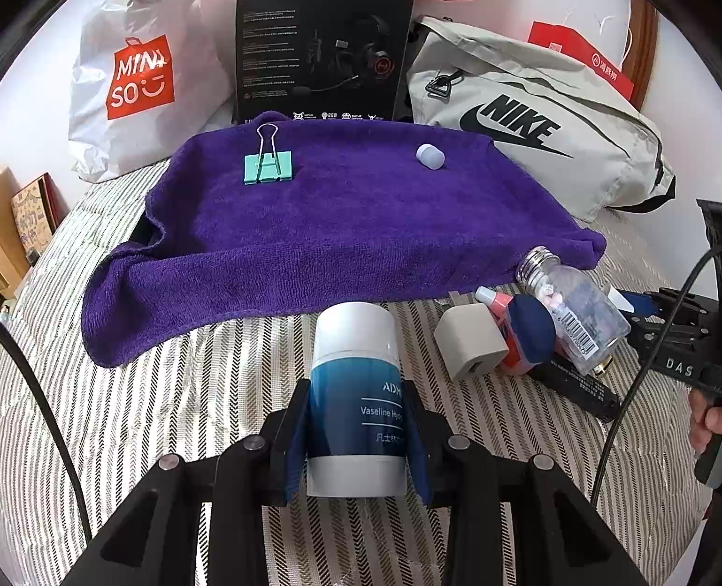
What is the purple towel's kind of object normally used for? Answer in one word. Drying
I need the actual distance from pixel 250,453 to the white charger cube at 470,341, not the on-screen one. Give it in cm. ~9.9 cm.
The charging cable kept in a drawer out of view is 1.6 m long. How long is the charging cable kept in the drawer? 1.6 m
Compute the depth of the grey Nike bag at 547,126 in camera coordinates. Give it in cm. ~24.4 cm.
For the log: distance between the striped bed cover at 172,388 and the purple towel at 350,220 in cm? ~15.5 cm.
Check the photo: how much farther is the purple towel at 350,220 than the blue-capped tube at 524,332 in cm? ~7.8 cm.
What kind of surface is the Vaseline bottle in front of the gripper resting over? A striped fabric cover
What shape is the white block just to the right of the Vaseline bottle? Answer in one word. Cube
